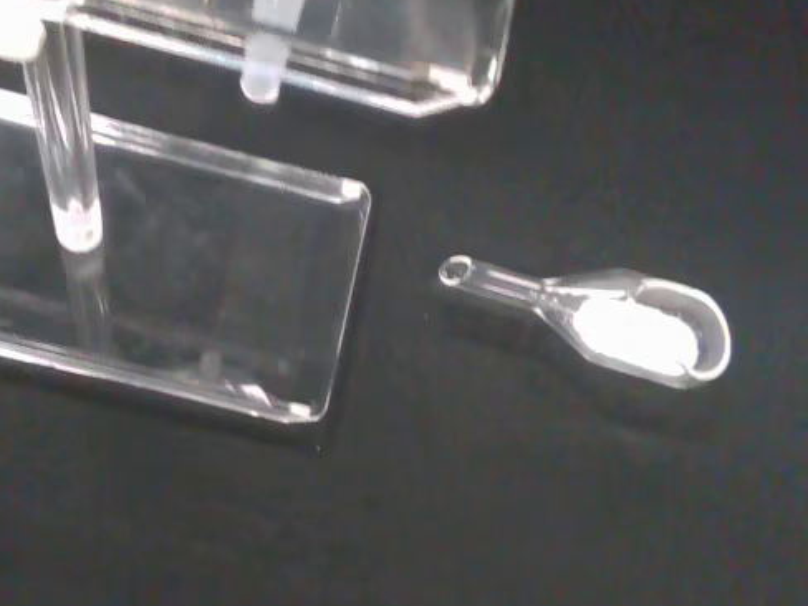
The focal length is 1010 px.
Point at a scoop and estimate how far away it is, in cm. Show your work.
Position in the image: (639, 327)
Opposite edges: (443, 264), (731, 352)
Size in the image = √((731 − 443)² + (352 − 264)²) = 301 px
Actual size ≈ 10.6 cm
Depth = focal length × actual size / size in the image = 1010 × 10.6 / 301 = 35.6 cm
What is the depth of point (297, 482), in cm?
34.0
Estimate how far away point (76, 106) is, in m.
0.279
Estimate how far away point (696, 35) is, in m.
0.428
